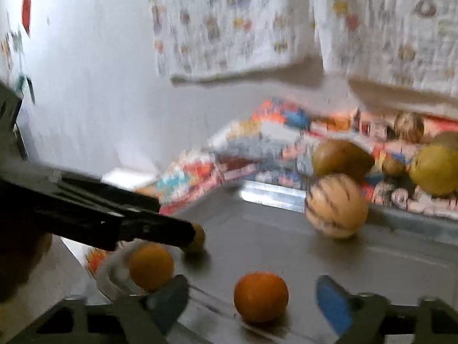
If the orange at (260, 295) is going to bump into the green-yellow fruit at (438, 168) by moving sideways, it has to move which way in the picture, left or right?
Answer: right
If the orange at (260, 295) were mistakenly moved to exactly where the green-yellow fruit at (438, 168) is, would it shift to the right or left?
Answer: right
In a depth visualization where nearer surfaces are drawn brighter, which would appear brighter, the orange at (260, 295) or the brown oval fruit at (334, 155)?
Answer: the orange
